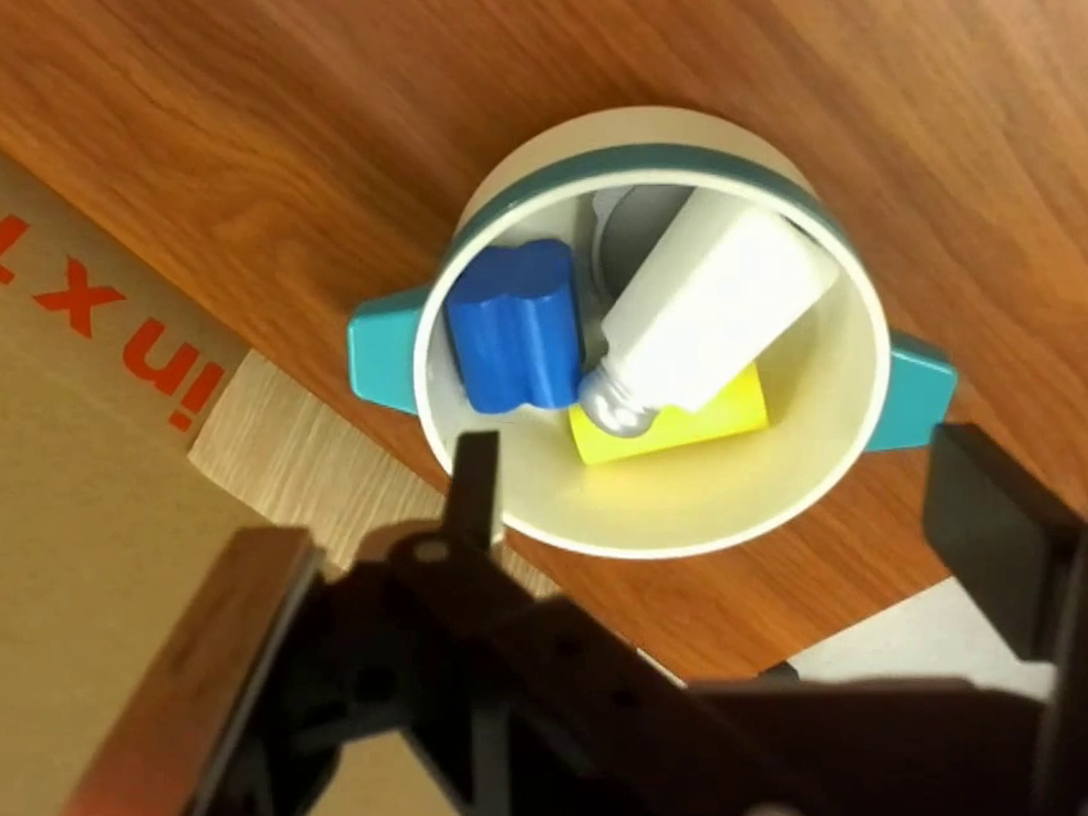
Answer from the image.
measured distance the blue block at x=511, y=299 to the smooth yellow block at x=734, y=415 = 8 cm.
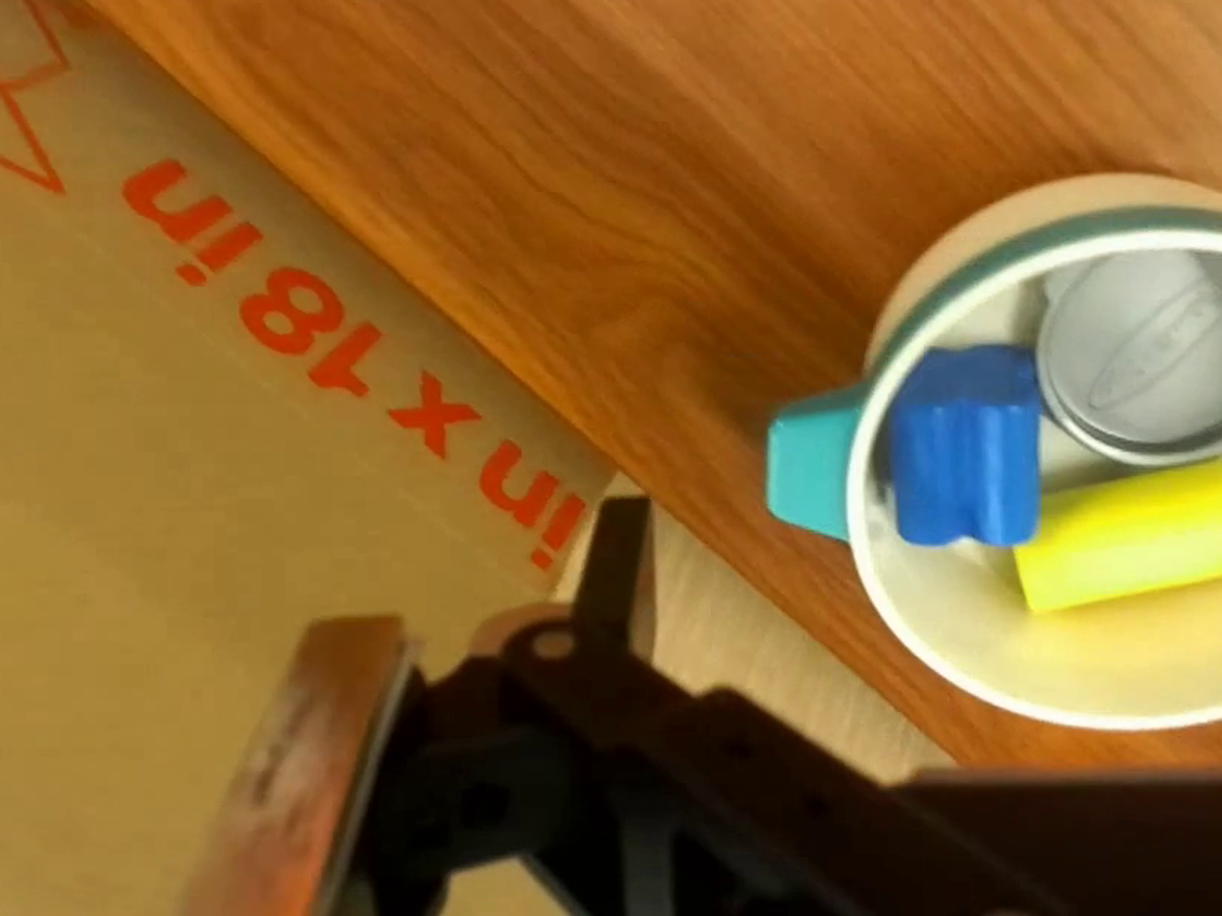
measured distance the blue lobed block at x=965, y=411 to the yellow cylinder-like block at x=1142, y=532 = 6 cm.
